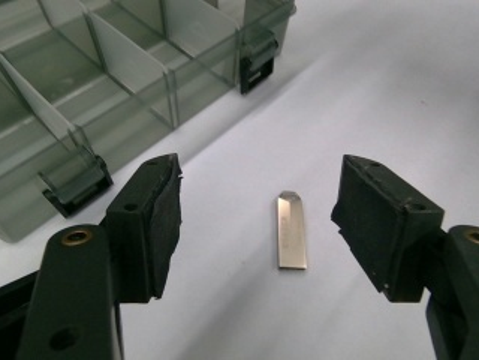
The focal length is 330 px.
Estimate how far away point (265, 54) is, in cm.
18.4
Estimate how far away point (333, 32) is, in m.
0.244
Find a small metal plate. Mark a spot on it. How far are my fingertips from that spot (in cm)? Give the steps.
Where the fingertips would meet: pixel (268, 185), depth ≈ 11.2 cm
Small metal plate: pixel (291, 227), depth ≈ 15.4 cm
Ahead = object depth - fingertip depth = 15.4 - 11.2 = 4.2 cm
Right of the fingertips ≈ 1.5 cm
Down from the fingertips ≈ 2.0 cm
Distance = sqrt(ahead^2 + right^2 + down^2) = sqrt(4.2^2 + 1.5^2 + 2.0^2) = 4.9 cm
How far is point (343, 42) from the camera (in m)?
0.238
